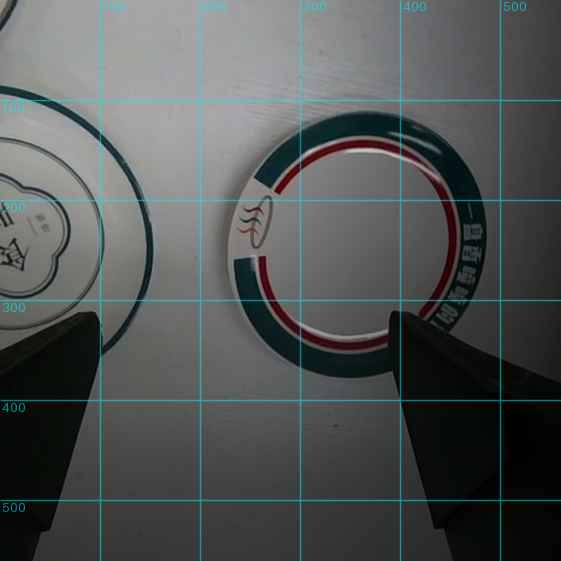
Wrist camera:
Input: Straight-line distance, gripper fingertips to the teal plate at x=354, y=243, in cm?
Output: 19.9
